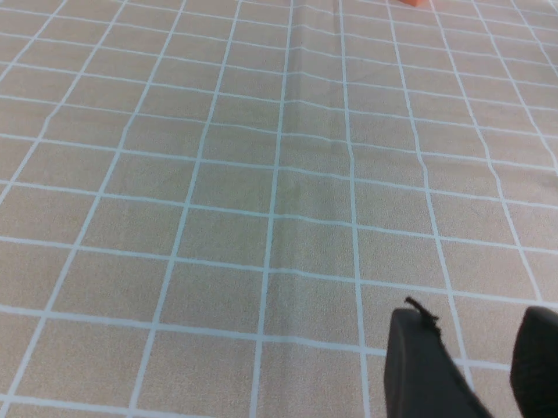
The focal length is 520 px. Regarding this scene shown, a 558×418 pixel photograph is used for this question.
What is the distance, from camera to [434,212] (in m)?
0.33

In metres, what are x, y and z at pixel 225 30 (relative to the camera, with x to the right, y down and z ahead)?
(-0.049, -0.162, 0.478)

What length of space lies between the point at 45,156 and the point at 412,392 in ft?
0.95

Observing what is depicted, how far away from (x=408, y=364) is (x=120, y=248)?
211 mm

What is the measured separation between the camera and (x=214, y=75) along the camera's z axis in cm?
41.7

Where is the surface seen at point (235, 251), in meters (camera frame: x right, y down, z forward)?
(-0.024, 0.023, 0.286)

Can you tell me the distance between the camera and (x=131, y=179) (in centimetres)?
31.5

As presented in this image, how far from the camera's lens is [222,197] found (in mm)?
315

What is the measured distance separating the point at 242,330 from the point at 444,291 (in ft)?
0.38

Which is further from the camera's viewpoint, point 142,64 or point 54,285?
point 142,64

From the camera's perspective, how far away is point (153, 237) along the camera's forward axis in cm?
28.5

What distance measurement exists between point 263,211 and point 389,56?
0.821 feet

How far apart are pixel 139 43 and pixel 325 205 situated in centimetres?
22.8

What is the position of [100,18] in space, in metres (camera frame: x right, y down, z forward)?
(-0.155, -0.166, 0.458)

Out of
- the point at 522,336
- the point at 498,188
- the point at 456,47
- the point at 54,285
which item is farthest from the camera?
the point at 456,47

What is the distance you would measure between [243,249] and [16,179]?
0.453ft

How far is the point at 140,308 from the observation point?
0.823 ft

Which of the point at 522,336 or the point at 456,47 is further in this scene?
the point at 456,47

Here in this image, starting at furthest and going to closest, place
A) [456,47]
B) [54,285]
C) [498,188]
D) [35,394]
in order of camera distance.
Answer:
[456,47]
[498,188]
[54,285]
[35,394]

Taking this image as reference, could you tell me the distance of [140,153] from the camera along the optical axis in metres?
0.33

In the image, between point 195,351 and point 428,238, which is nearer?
point 195,351

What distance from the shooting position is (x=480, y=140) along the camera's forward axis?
0.40 meters

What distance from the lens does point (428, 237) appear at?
317 mm
